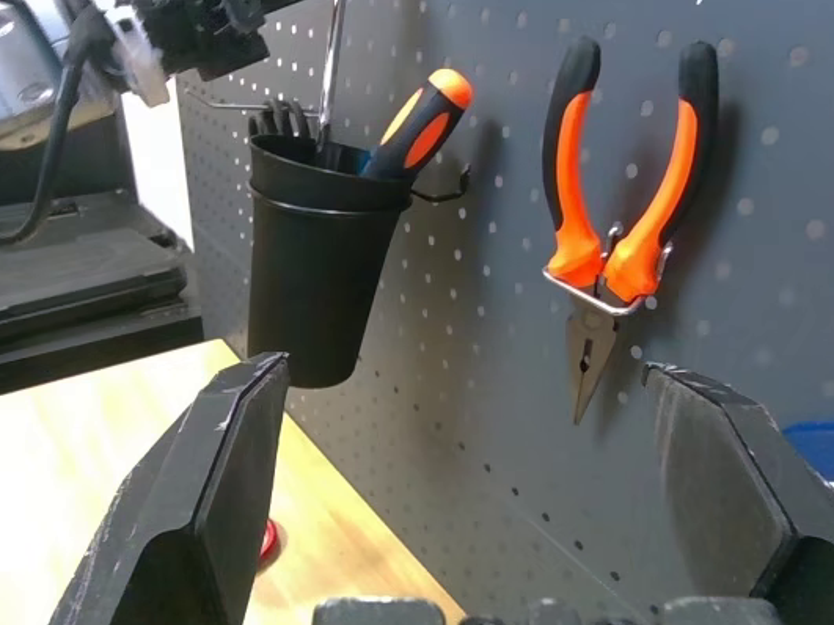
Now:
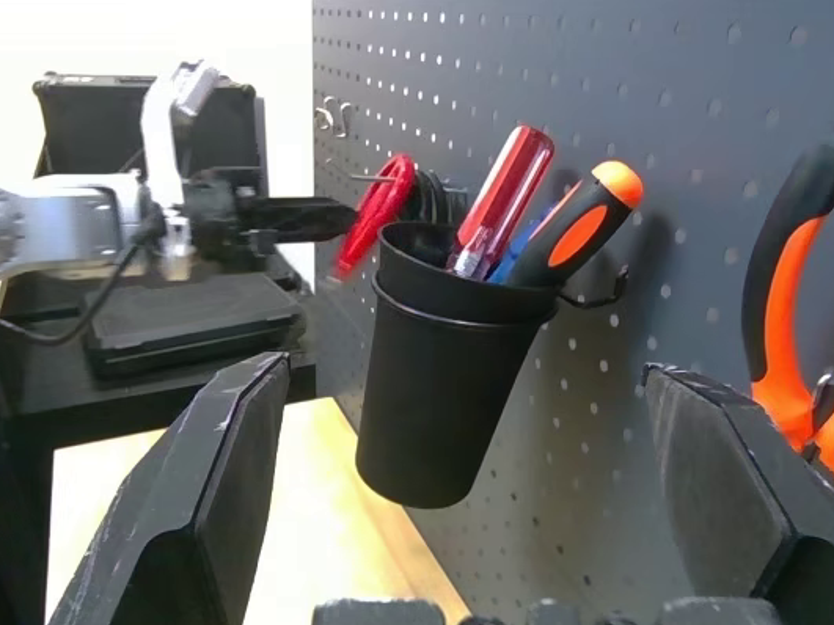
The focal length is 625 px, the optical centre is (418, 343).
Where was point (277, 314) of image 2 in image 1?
[154, 269]
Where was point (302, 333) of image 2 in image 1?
[183, 287]
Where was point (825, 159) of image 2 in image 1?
[584, 47]
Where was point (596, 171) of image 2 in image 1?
[432, 78]
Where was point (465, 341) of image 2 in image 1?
[334, 230]
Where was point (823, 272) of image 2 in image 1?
[606, 147]
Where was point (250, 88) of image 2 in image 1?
hidden
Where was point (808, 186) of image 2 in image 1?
[577, 68]
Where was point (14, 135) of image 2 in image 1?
out of view
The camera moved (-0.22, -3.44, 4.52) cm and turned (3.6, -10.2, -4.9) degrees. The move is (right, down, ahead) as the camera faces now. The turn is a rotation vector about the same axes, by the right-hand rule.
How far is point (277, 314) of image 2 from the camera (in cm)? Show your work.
Same point in image 1: (154, 269)
Lens distortion: small
With the camera's turn undone = (154, 269) rotated by (-3.6, 10.2, 4.9) degrees = (283, 295)
Shift in y = 295 − 314 = -19 px
Pixels from centre = 295 − 343 = -48 px
Depth = (focal length × move down − pixels from centre × move ahead) / shift = (625 × (-3.44) − (-48) × 4.52) / (-19) = (-2150 − (-216.96)) / (-19) = -1933.04 / (-19) = 101.7 cm
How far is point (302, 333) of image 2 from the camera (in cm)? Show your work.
Same point in image 1: (183, 287)
Lens distortion: small
With the camera's turn undone = (183, 287) rotated by (-3.6, 10.2, 4.9) degrees = (307, 314)
Shift in y = 314 − 333 = -19 px
Pixels from centre = 314 − 343 = -29 px
Depth = (focal length × move down − pixels from centre × move ahead) / shift = (625 × (-3.44) − (-29) × 4.52) / (-19) = (-2150 − (-131.08)) / (-19) = -2018.92 / (-19) = 106.3 cm
